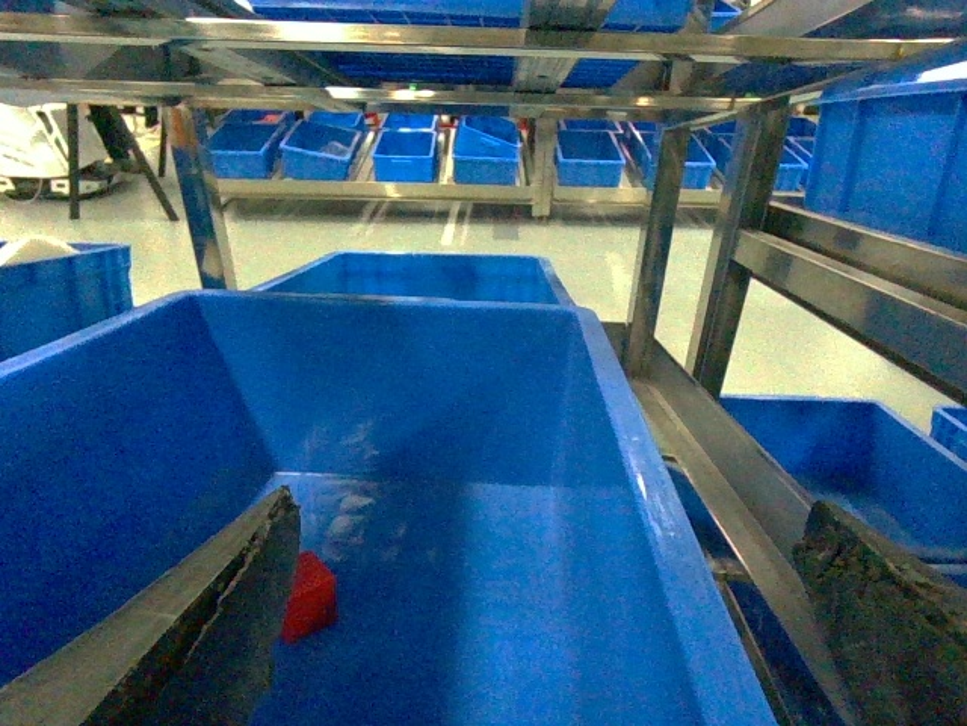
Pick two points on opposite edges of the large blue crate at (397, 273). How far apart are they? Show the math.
True span ≈ 33.3 cm
Edge pixels: (296, 269), (560, 281)
Span in pixels = sqrt((560 - 296)^2 + (281 - 269)^2) = 264 px
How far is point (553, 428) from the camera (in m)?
0.54
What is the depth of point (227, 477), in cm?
55.6
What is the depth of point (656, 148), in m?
0.86
